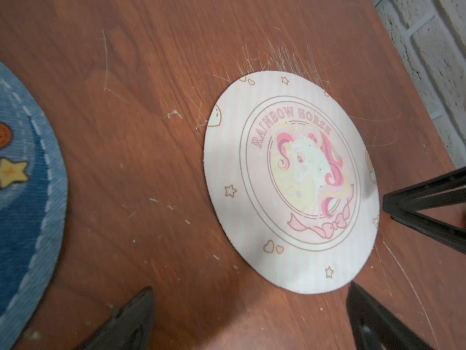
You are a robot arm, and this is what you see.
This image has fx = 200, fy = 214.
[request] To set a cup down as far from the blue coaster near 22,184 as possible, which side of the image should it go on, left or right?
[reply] right
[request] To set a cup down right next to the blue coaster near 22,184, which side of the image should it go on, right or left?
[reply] left
